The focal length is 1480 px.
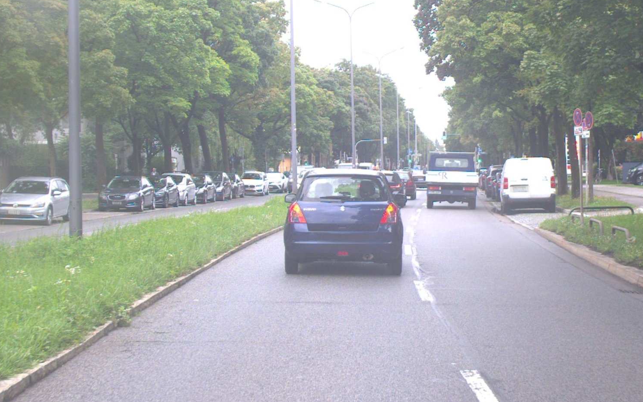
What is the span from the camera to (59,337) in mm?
11230

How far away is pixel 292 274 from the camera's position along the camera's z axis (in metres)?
20.0

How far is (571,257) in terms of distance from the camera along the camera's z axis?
24633 millimetres

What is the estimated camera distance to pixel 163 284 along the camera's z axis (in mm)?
16826

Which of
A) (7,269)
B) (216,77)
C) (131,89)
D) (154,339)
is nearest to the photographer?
(154,339)

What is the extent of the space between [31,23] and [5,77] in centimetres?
328

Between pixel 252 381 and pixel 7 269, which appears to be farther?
pixel 7 269

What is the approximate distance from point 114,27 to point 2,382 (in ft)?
160

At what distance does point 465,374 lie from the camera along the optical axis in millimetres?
10654

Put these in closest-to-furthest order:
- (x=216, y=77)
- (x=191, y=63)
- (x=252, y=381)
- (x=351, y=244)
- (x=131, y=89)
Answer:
1. (x=252, y=381)
2. (x=351, y=244)
3. (x=131, y=89)
4. (x=191, y=63)
5. (x=216, y=77)

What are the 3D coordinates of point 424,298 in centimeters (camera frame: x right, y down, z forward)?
(116, 109, 1663)

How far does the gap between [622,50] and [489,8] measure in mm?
26808

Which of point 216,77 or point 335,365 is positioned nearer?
point 335,365

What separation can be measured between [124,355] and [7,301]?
147 centimetres

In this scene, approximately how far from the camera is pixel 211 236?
928 inches

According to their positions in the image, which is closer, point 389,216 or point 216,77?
point 389,216

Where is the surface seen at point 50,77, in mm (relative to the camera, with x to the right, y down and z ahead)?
(-8419, -3825, 46043)

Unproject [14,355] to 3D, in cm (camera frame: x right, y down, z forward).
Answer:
(-207, 104, 1003)

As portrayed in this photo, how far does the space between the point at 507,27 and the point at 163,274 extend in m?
41.9

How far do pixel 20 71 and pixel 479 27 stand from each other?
1941cm

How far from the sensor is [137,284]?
50.1 feet

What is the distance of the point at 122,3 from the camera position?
57220 millimetres

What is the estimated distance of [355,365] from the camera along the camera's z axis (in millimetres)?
11066
